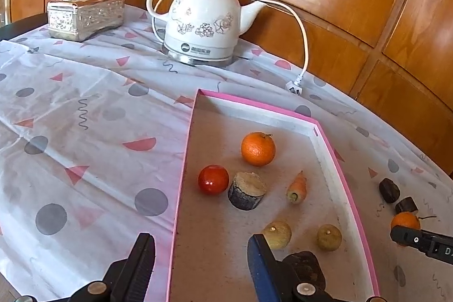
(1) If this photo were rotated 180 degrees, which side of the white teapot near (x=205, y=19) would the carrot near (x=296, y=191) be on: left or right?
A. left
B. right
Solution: A.
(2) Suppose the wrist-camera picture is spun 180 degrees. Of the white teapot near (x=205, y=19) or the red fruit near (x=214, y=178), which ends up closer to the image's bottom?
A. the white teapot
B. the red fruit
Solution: A.
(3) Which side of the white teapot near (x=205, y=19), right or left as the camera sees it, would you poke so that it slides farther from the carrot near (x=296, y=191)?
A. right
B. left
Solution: A.
